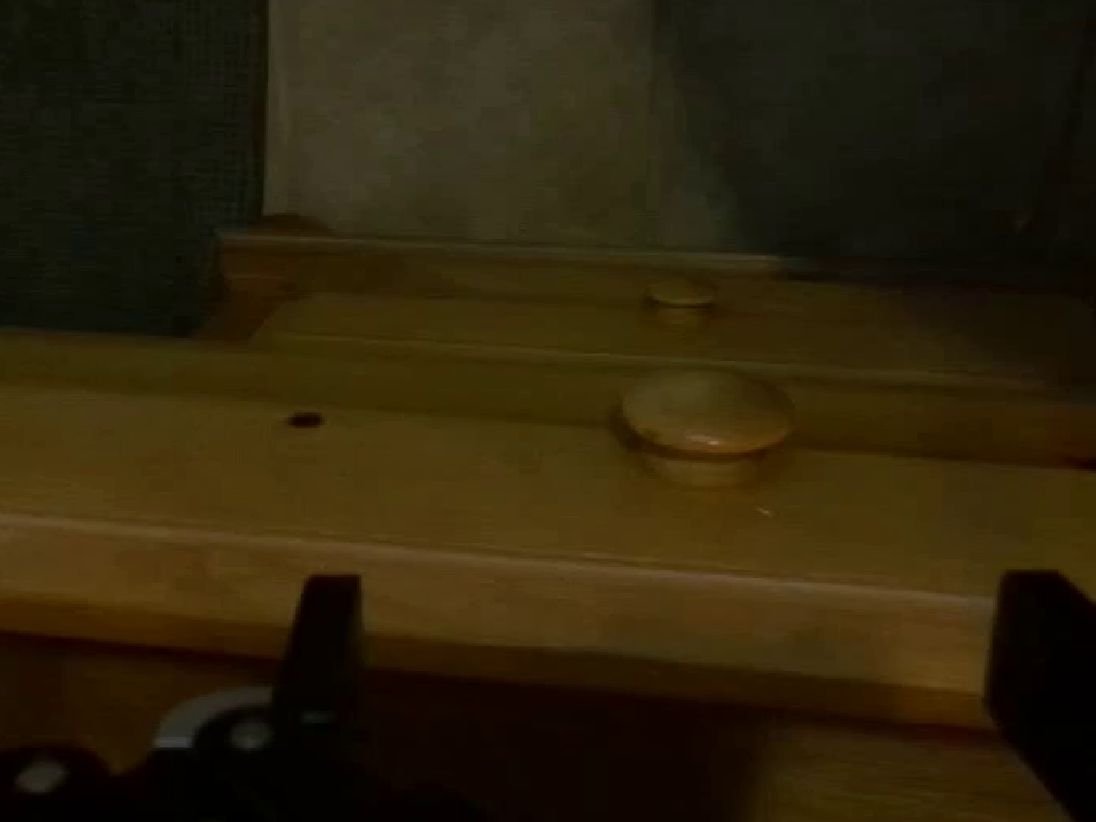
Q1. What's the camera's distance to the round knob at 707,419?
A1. 11.4 in.

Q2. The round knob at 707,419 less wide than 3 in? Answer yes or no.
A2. Yes.

